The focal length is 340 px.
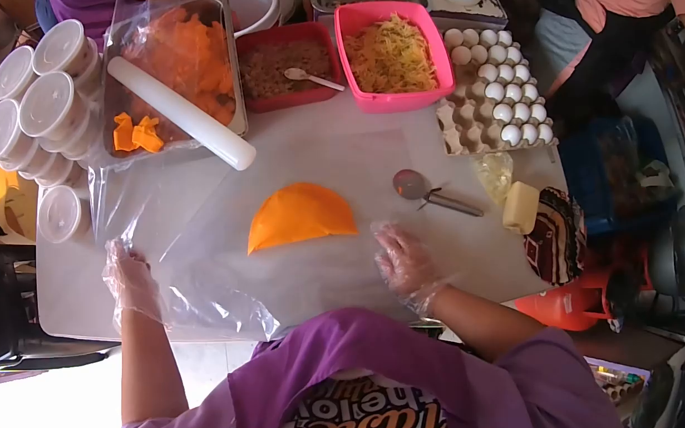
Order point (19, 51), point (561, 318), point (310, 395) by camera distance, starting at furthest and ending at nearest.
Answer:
point (561, 318) → point (19, 51) → point (310, 395)

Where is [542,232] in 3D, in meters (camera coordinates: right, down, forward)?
(0.412, 0.039, 0.610)

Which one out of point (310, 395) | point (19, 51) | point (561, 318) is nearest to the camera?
point (310, 395)

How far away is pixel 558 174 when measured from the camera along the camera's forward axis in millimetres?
650

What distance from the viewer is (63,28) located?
1.219ft

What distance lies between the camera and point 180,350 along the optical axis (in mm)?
1198

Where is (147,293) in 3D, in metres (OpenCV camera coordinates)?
(-0.263, 0.111, 0.403)

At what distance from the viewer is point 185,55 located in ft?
1.588

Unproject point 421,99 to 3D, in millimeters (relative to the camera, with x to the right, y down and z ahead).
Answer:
(139, -191, 551)

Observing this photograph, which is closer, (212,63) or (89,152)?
(89,152)

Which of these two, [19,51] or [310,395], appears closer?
[310,395]

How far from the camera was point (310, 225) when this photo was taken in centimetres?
56.7

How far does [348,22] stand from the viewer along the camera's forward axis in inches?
22.86

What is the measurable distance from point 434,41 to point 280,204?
420 millimetres

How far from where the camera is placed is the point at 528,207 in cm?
58.5

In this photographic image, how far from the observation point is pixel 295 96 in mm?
600

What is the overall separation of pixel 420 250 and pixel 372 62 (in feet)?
1.134

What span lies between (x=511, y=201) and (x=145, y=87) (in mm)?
683

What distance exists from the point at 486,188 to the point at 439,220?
0.404 ft

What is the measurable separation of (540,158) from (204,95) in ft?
2.295

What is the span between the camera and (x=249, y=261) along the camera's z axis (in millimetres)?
569

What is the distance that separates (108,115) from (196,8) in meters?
0.259

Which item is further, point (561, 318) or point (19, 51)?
point (561, 318)
